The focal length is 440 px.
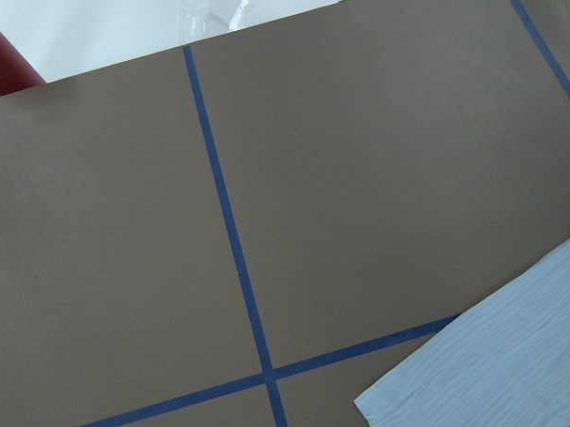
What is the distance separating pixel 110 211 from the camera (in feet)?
1.536

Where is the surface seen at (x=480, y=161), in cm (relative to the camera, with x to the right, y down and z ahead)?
(20.6, -5.4, 46.4)

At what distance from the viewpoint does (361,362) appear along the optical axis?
0.403 m

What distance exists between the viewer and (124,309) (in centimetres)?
43.1

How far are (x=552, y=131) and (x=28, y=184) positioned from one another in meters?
0.576

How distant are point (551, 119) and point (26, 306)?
0.586 metres

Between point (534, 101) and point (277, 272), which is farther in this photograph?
point (534, 101)

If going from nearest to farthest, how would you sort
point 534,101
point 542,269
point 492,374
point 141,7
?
point 492,374 < point 542,269 < point 534,101 < point 141,7

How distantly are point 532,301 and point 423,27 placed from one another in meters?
0.334

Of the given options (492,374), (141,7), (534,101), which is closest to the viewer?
(492,374)

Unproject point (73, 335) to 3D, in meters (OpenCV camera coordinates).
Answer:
(-0.208, 0.120, 0.425)

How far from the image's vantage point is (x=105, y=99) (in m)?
0.517

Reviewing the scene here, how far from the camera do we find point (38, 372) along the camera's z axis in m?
0.415

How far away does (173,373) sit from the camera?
409 mm

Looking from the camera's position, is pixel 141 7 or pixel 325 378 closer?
pixel 325 378

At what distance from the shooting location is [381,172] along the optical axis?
46.6 cm

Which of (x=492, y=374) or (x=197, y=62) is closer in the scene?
(x=492, y=374)

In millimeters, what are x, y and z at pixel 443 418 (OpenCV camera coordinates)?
(140, 181, 383)

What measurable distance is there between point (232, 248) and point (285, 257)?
55 millimetres

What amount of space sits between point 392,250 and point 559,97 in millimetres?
261

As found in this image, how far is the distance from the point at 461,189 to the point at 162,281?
32.0cm

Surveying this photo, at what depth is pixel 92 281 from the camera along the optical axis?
44.3 centimetres

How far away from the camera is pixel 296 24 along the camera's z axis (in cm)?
53.9
